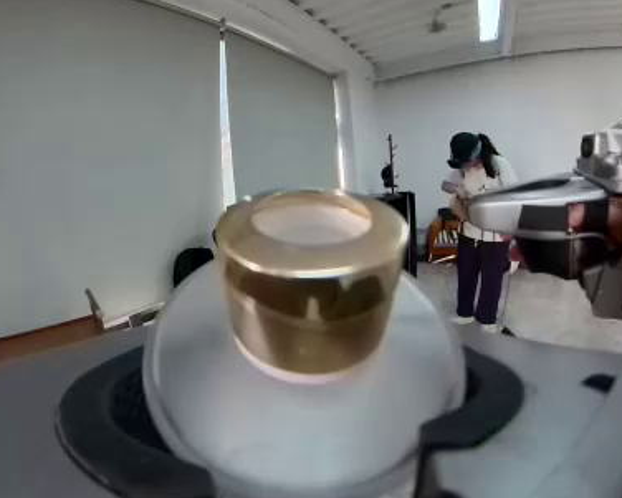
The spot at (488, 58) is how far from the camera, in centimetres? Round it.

About 250 cm.

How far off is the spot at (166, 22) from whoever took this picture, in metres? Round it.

About 1.16 m.

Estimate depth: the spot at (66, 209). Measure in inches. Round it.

About 40 in.

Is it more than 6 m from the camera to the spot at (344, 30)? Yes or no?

No.

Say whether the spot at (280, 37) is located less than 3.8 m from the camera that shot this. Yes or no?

Yes.

